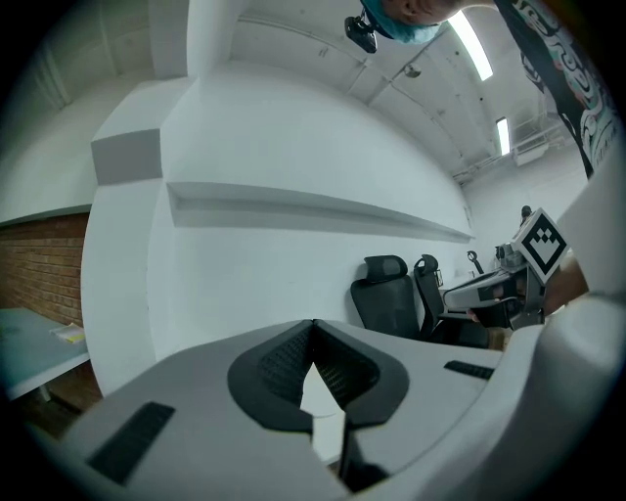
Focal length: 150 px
Operator: Is point x=434, y=231 set back farther from the camera than point x=343, y=244? Answer in JSON.
Robot: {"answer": true}
Operator: Who's closer to the camera, point x=256, y=252 or point x=353, y=316? Answer in JSON.
Robot: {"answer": "point x=256, y=252"}
Operator: What is the distance between the camera and point x=280, y=296? Answer in cm. Answer in JSON.
Robot: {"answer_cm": 73.6}
